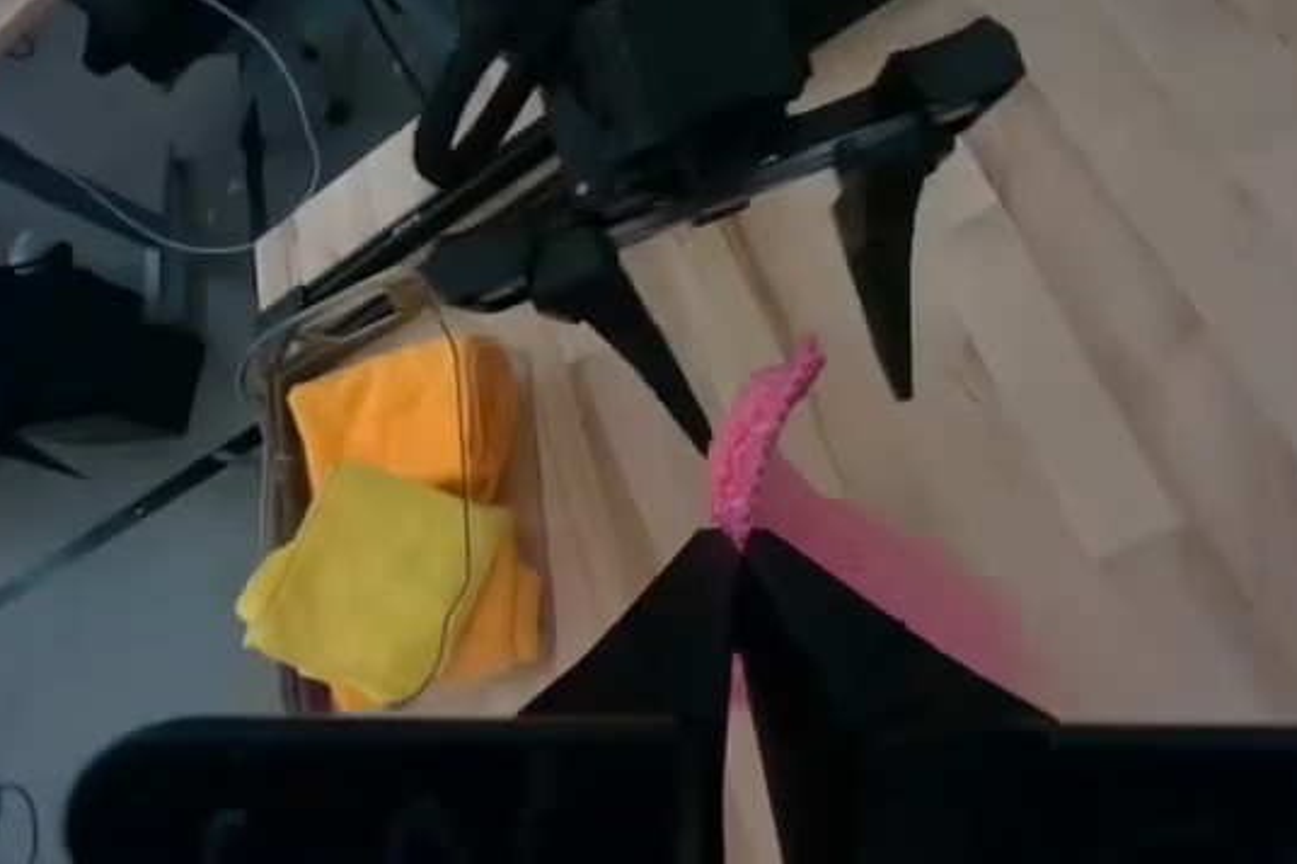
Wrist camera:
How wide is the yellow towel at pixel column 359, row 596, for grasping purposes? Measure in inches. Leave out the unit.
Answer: 4.0
